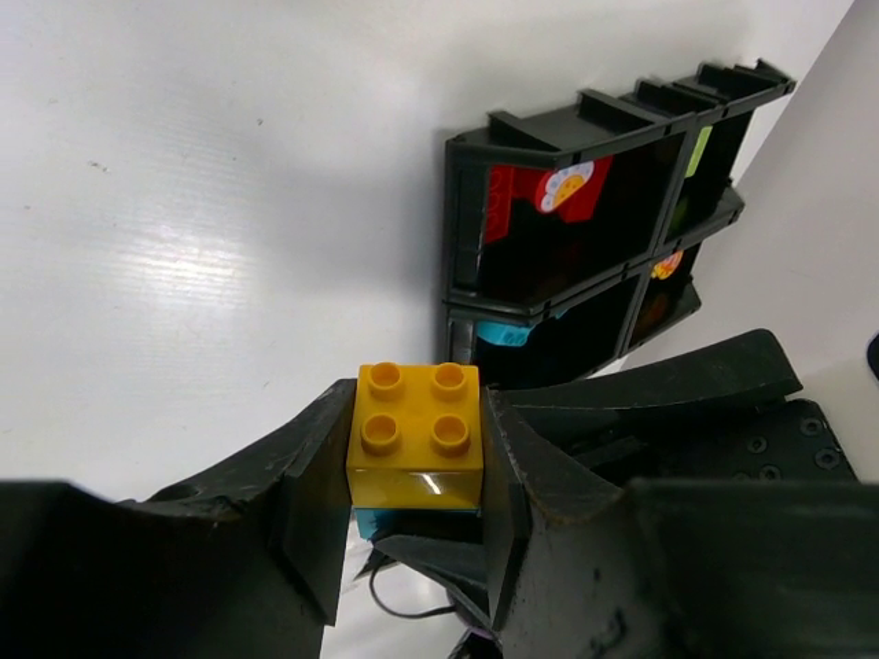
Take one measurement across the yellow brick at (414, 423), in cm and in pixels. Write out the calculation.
Physical size ≈ 3.5 cm
Edge pixels: (414, 365), (414, 507)
Size in pixels = 507 - 365 = 142 px
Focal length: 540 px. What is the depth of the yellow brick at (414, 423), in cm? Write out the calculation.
Distance from the camera = focal length * physical size / size in pixels = 540 * 3.5 / 142 = 13.3 cm
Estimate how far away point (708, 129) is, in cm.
49.6
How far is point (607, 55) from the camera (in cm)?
40.1
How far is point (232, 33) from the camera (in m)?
0.244
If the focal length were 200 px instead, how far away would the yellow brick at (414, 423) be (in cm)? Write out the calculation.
Distance from the camera = focal length * physical size / size in pixels = 200 * 3.5 / 142 = 4.9 cm
